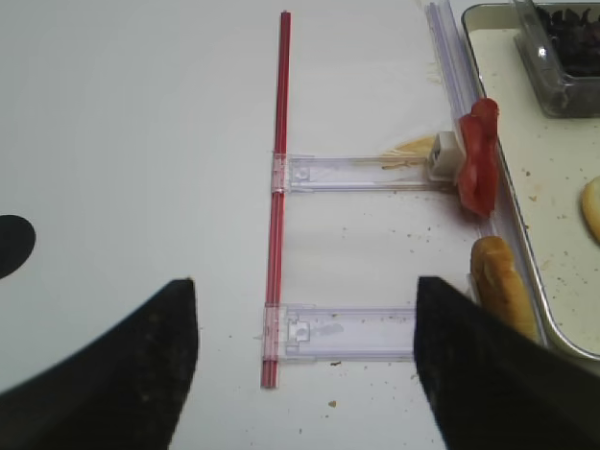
The point at (x=232, y=295) is at a depth of 35.3 cm.
From the look of it, the point at (x=433, y=143) is 37.9 cm from the camera.
The z-distance from the camera to the point at (x=567, y=188) is 38.9 cm.
